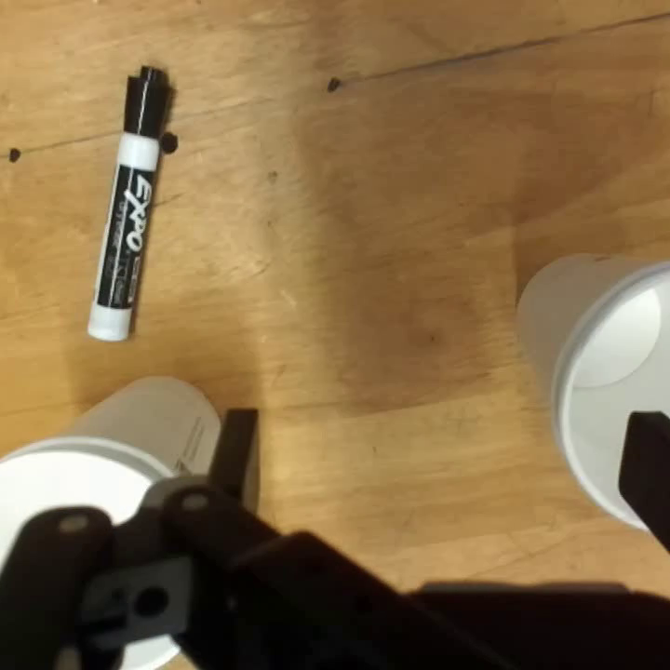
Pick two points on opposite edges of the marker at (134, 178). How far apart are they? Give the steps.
True size ≈ 12.0 cm
Endpoints: (108, 341), (152, 68)
Apparent size = √((152 − 108)² + (341 − 68)²) = 277 px
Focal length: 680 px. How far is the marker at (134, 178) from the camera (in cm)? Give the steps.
Depth = focal length × true size / apparent size = 680 × 12.0 / 277 = 29.5 cm
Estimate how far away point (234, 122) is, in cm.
30.1
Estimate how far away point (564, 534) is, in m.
0.348
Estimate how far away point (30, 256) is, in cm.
32.1
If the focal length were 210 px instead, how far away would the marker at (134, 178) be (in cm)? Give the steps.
Depth = focal length × true size / apparent size = 210 × 12.0 / 277 = 9.1 cm
